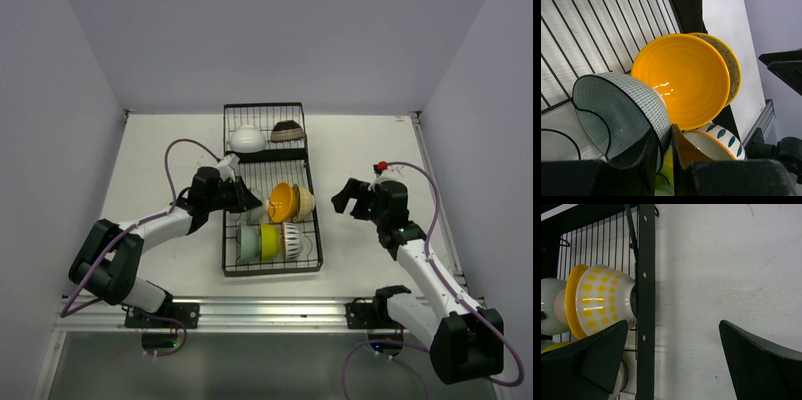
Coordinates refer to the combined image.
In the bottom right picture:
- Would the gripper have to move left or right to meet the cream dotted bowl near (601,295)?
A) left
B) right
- A
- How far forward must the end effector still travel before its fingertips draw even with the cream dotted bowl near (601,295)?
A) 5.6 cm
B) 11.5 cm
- A
